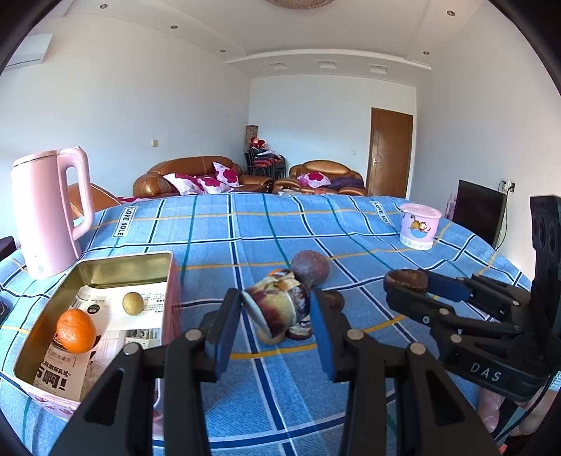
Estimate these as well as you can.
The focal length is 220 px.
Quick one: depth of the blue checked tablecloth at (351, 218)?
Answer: That's 47.5 cm.
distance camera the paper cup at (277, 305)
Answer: 10.4 cm or so.
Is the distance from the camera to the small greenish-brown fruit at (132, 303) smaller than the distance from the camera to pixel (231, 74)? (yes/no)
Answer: yes
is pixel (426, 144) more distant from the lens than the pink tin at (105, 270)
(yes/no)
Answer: yes
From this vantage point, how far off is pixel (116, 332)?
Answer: I'd say 16.3 cm.
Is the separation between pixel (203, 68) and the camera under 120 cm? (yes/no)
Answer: no
